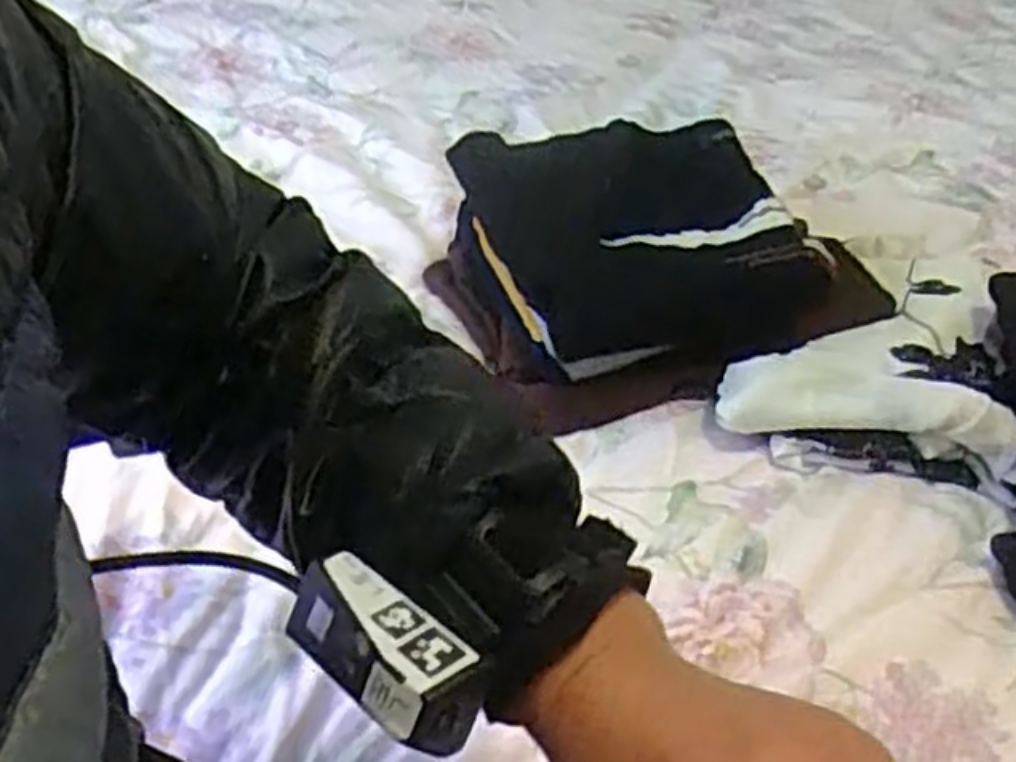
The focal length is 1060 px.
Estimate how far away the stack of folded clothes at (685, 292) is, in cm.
77.2
